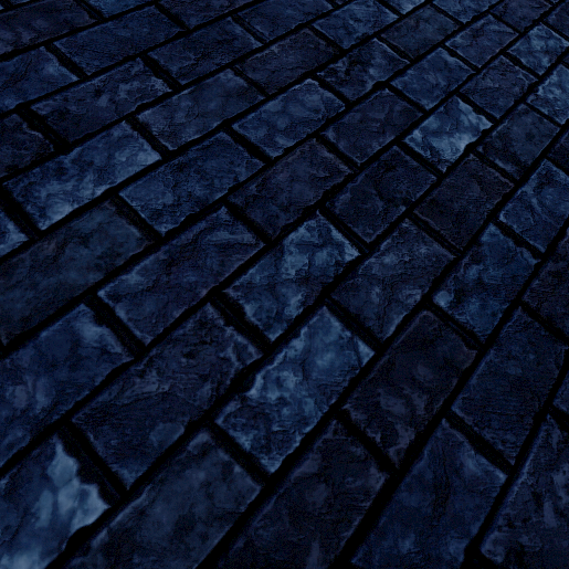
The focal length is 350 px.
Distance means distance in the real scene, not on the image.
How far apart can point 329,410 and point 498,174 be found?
0.92 m

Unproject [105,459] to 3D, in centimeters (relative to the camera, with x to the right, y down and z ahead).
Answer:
(-33, 33, 70)

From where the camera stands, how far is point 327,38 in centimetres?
125

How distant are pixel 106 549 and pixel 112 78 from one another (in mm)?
1159

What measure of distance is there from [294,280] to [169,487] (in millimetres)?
495

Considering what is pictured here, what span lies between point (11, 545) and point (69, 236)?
0.59 meters

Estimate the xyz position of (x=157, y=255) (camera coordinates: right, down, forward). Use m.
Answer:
(-0.30, -0.07, 0.86)

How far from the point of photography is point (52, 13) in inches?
44.7

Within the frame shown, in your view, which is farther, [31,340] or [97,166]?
[97,166]

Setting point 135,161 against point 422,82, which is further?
point 422,82

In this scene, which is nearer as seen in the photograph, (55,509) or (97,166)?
(55,509)

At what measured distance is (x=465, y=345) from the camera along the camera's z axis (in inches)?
33.6

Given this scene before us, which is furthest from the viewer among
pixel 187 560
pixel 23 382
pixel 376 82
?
pixel 376 82

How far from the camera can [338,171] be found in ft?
3.34

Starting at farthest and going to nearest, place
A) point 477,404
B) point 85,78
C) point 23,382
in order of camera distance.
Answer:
1. point 85,78
2. point 477,404
3. point 23,382

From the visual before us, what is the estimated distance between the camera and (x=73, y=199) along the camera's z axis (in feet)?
2.94

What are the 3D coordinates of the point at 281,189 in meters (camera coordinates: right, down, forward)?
(-0.01, -0.26, 0.97)

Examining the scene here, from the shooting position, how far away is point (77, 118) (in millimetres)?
991

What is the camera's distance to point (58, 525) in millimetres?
652

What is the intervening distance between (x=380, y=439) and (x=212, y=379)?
38cm

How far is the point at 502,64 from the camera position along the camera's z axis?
1.31 meters

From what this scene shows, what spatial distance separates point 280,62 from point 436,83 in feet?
1.86

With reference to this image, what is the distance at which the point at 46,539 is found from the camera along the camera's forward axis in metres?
0.64
